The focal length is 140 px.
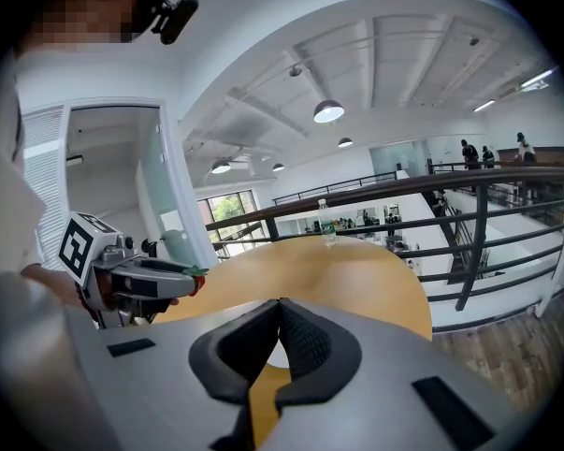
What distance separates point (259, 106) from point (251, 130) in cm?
111.7

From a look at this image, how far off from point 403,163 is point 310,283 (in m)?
6.612

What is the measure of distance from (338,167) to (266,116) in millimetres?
3573

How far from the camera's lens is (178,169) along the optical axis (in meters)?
1.078

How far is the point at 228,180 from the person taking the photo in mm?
4790

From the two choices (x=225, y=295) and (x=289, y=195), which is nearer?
(x=225, y=295)

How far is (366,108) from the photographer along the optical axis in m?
3.862

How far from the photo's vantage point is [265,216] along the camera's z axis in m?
1.021

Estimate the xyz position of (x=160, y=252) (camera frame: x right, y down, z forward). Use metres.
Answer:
(-1.909, 0.413, 1.793)

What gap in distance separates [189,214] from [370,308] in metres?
1.404

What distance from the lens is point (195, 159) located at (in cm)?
379.0

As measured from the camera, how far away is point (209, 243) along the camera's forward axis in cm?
129.6

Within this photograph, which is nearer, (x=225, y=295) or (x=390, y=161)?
(x=225, y=295)

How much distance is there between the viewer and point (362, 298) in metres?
0.311

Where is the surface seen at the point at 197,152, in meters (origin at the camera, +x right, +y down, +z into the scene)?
(-2.576, -2.260, 3.682)

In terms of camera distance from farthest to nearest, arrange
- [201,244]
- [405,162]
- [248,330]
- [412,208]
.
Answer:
1. [405,162]
2. [412,208]
3. [201,244]
4. [248,330]

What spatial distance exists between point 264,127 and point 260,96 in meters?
1.312

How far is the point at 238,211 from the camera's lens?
19.192 ft

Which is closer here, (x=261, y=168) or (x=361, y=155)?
(x=261, y=168)

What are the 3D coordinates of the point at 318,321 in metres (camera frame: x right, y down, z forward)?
(0.020, 0.053, 0.068)

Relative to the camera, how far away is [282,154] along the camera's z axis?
19.868 ft

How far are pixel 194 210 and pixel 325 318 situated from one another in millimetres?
1418

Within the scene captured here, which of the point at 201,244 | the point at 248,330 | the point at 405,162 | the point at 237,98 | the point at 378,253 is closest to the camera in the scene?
the point at 248,330
